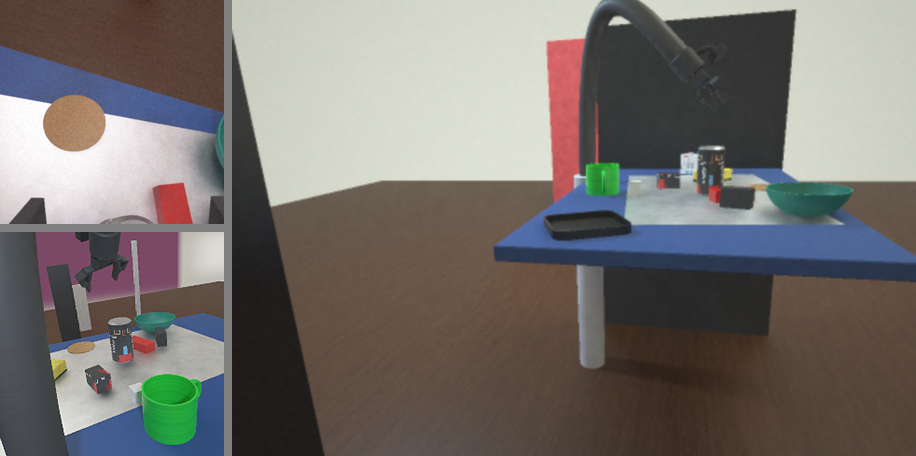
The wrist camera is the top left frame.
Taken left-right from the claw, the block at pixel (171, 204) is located 2.4 in right.
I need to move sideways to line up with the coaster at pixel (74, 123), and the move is 3.4 in left.
